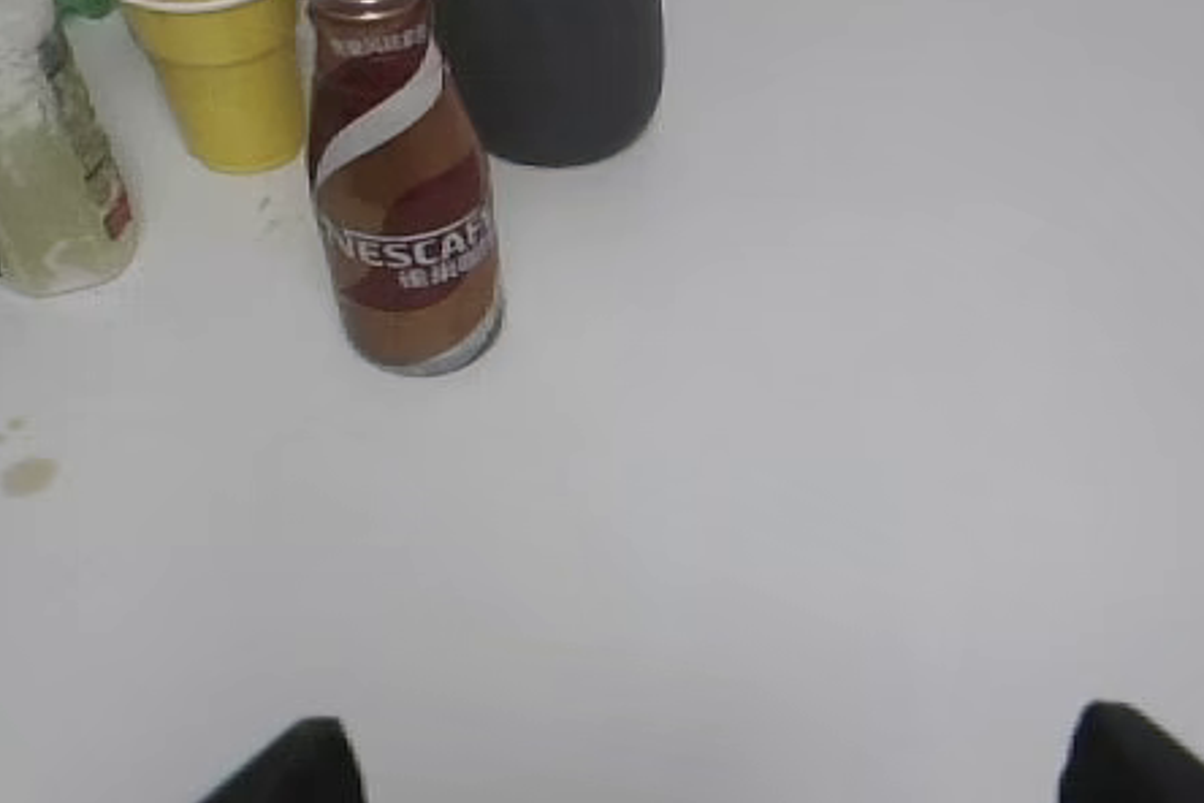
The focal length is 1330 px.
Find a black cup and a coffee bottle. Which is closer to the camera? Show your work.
Black cup: at (546, 20), depth ≈ 47.6 cm
Coffee bottle: at (394, 155), depth ≈ 38.9 cm
Depths: 38.9 < 47.6
Closer: coffee bottle
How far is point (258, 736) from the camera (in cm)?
37.4
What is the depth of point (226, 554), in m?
0.409
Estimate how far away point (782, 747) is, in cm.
38.1
